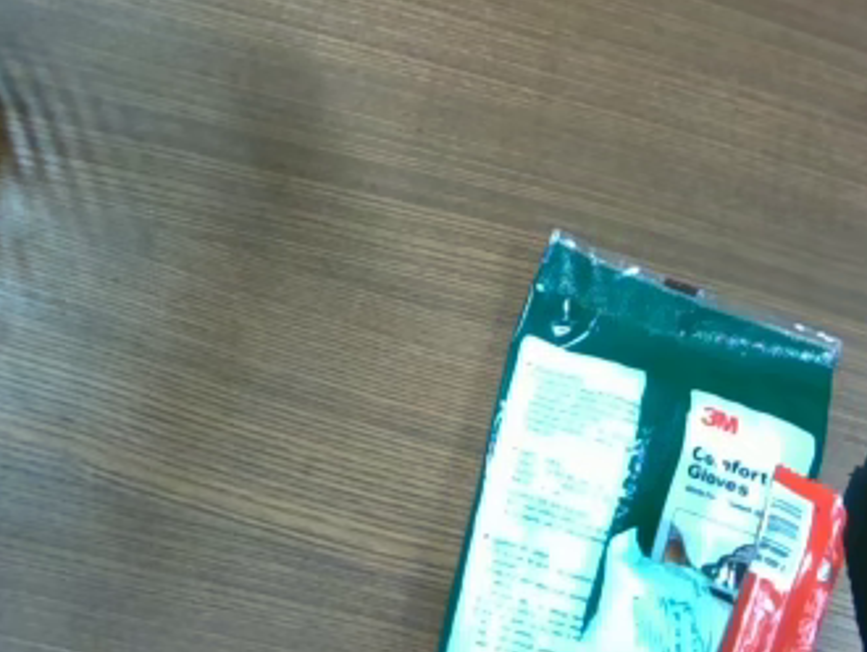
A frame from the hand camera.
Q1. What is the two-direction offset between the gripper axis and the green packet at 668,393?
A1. Right 10.7cm, then down 14.8cm.

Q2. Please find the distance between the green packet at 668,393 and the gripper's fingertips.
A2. Roughly 27.4cm.

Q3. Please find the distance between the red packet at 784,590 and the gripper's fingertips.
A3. Roughly 30.0cm.

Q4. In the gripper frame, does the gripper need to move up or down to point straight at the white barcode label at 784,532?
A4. Down.

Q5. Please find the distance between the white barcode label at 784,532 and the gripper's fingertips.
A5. Roughly 29.9cm.

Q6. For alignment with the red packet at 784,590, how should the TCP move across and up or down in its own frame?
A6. Right 14.8cm, then down 20.7cm.

